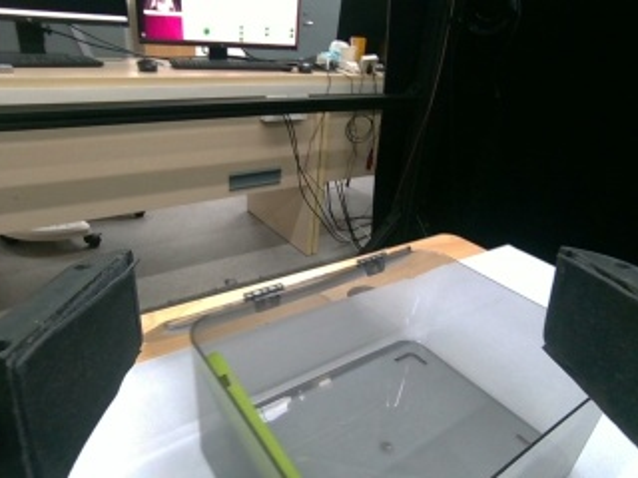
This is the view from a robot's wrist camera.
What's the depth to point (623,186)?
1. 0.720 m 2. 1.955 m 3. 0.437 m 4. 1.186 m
4. 1.186 m
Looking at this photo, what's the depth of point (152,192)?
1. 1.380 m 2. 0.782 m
1. 1.380 m
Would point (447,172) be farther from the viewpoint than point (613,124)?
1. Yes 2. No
1. Yes
